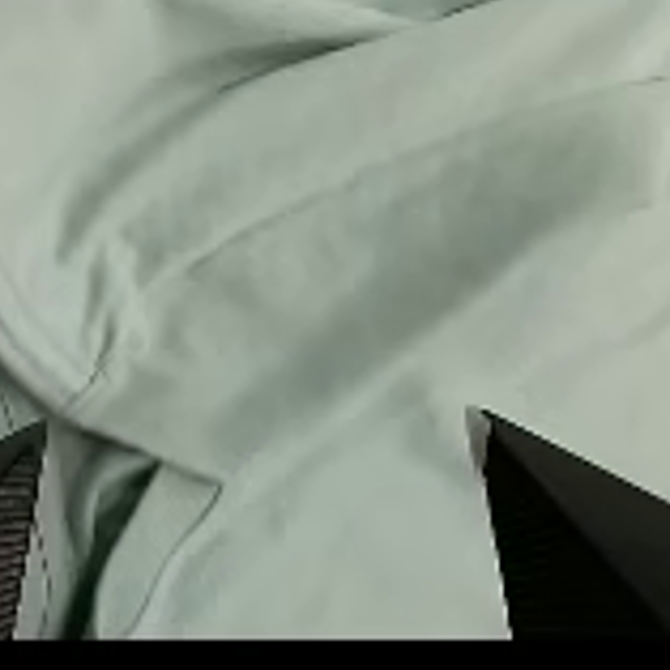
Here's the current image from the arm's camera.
Looking at this photo, what's the depth of pixel (497, 245) in cm? Number only.
Answer:
32.5
How far back from the lens is pixel (458, 484) in cm? Number only.
Answer:
34.8
How far off is pixel (458, 578) from whoever took this picture in cm? Number only.
Answer:
36.2
Tell me how far into the scene pixel (10, 377) sits, measured from the camera. In cm, please. Number only.
Answer:
23.5
depth from camera for pixel (569, 381)
In cm, please. Number only.
Answer:
36.6
How far from pixel (458, 578) is pixel (10, 377) in cm? Number only.
Answer:
18.9
